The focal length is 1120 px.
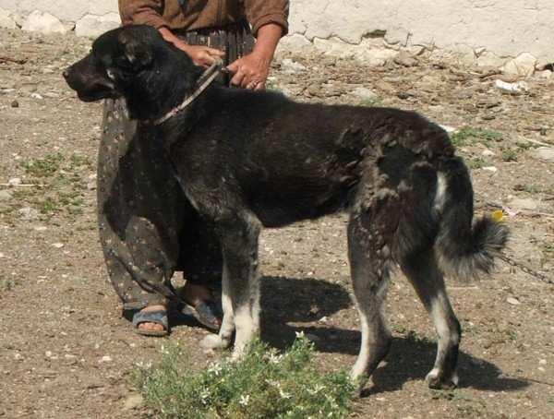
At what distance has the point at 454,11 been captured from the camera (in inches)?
408

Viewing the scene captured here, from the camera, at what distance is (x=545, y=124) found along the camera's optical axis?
9445mm

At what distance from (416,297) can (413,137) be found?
5.46 feet

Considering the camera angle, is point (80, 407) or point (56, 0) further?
point (56, 0)

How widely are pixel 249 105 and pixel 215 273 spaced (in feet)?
3.64

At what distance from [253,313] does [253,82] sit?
1160mm

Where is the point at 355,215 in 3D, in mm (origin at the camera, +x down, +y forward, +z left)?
(27, 4992, -348)

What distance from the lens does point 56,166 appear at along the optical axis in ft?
26.5

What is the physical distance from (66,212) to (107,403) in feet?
9.02

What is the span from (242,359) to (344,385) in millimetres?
438

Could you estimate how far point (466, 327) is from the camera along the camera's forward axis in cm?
600

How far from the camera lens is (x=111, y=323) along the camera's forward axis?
5.78 m

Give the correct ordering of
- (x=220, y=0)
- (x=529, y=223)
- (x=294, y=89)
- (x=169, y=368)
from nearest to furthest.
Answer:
(x=169, y=368)
(x=220, y=0)
(x=529, y=223)
(x=294, y=89)

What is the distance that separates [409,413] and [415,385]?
329 mm

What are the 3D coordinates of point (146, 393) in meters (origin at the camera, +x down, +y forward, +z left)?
(0.76, 4.62, 0.54)

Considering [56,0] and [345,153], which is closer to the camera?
[345,153]

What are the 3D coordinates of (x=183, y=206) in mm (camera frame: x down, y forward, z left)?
(-17, 5738, 481)

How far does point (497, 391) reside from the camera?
5215 millimetres

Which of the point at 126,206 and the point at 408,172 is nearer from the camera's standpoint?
the point at 408,172

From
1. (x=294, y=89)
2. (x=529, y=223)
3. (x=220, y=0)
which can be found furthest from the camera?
(x=294, y=89)

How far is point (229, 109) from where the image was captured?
5.25 meters

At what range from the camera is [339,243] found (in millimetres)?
7176

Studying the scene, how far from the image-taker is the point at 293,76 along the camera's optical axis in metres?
10.2
